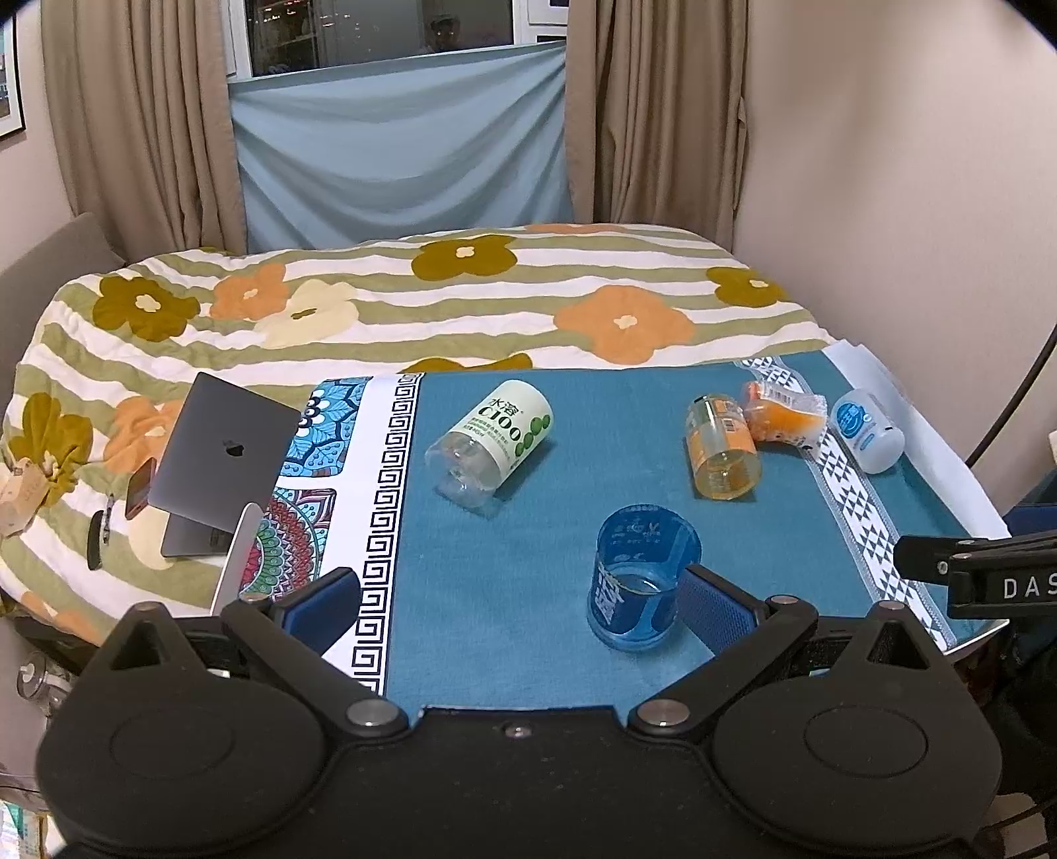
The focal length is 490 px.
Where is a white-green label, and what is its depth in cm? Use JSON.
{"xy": [512, 419], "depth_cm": 40.6}
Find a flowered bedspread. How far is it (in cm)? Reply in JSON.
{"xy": [104, 377], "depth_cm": 78.7}
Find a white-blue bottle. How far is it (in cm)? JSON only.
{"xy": [871, 437], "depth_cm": 39.6}
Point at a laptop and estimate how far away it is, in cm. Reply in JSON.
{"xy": [229, 443], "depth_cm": 66.1}
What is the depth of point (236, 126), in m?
1.136
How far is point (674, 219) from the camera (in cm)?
148.5
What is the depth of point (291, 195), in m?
1.372
